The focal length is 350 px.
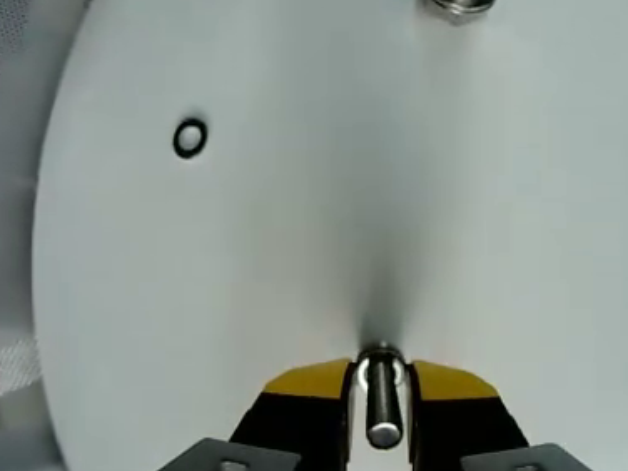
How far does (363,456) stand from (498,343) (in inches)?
3.00

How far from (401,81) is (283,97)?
1.99 inches

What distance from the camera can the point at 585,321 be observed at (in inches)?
4.69

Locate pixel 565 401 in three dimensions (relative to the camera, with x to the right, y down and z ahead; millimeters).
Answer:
(110, 80, 119)

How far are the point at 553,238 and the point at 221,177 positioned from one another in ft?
0.466

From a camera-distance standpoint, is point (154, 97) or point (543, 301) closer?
point (543, 301)

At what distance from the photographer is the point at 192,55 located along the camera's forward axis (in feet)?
0.494

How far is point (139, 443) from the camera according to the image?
15.1cm

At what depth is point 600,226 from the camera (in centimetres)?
11.9

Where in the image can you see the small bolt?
(381, 396)

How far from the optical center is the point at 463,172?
0.425 feet

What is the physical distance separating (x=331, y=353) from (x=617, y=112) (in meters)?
0.175

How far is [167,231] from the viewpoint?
14.9 cm

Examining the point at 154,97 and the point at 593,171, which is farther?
the point at 154,97

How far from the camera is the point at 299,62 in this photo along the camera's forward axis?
141 millimetres

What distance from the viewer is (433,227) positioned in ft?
0.430

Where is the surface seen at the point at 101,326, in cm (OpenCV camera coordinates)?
(-11.1, 4.8, 15.5)
